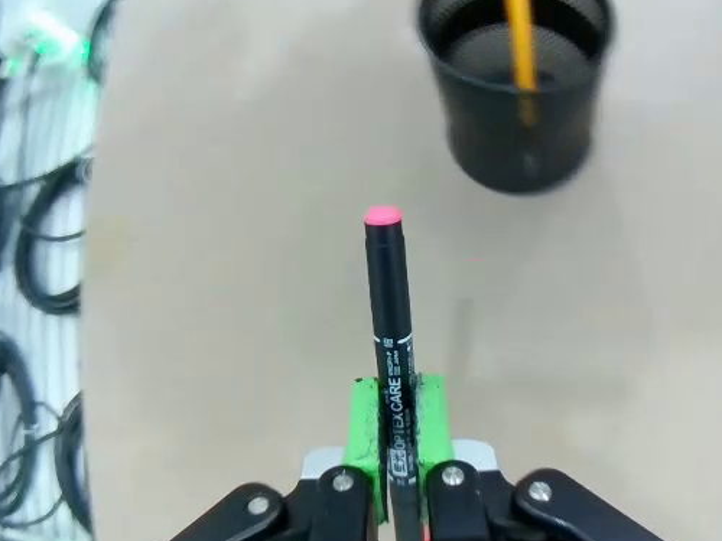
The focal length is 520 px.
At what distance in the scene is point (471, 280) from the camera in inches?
10.31

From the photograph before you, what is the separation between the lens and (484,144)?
0.232m

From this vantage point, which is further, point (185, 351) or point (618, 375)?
point (185, 351)

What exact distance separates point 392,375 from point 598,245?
0.167m

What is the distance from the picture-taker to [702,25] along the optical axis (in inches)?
10.16

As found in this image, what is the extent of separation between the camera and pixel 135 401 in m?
0.299

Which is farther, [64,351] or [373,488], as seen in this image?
[64,351]

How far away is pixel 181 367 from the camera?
0.295m

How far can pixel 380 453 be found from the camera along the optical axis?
11.7cm

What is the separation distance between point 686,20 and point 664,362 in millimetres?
218

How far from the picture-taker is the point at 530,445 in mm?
234

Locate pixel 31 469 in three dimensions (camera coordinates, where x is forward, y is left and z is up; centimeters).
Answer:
(47.4, 37.3, -21.5)

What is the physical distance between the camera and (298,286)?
0.941ft

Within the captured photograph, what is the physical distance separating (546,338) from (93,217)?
0.310 meters

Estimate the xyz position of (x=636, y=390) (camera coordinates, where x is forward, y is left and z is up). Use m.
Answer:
(0.226, -0.134, -0.058)

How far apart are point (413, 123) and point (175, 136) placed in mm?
165

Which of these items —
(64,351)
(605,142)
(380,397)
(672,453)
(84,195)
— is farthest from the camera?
(84,195)

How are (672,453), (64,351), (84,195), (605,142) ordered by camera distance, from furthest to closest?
(84,195) → (64,351) → (605,142) → (672,453)

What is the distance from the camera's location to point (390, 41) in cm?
31.0

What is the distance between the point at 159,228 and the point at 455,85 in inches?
8.45

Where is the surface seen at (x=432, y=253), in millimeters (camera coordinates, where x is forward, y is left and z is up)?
(271, -37, 9)

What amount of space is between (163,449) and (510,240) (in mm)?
232

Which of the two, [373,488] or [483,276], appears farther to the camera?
[483,276]
